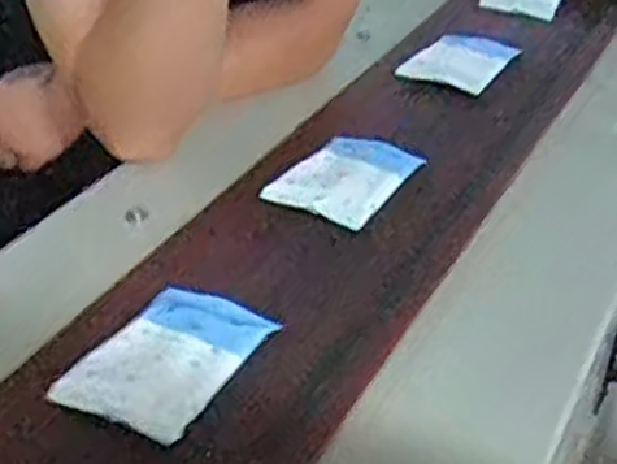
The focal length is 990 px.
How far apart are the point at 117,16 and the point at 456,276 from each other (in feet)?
1.990

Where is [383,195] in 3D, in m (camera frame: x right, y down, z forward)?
(0.060, -0.029, 0.787)

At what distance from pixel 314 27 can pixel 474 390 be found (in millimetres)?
563

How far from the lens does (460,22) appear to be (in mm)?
1143

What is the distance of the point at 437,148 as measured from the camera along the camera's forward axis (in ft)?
3.592

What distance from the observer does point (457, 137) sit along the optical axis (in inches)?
42.02

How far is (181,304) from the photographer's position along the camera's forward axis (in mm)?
663

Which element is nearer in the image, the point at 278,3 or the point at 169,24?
the point at 169,24

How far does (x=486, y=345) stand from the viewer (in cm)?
124.9

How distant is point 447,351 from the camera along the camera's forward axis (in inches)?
50.48

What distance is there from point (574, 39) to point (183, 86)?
0.677m

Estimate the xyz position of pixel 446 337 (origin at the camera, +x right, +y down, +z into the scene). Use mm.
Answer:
(177, 135, 1265)

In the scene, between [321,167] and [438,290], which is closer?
[321,167]

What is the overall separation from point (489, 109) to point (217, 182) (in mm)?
374

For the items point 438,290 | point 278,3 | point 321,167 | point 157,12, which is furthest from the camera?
point 438,290

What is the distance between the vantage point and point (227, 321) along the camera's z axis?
0.644m

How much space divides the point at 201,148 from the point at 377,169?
146 mm

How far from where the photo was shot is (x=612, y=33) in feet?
4.049

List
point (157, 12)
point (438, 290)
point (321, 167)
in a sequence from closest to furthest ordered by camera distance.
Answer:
1. point (157, 12)
2. point (321, 167)
3. point (438, 290)

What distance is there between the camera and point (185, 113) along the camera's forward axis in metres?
0.766

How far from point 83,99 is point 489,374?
27.56 inches

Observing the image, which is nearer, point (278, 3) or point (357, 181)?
point (357, 181)

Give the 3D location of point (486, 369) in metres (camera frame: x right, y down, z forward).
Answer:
(0.230, 0.178, 1.268)
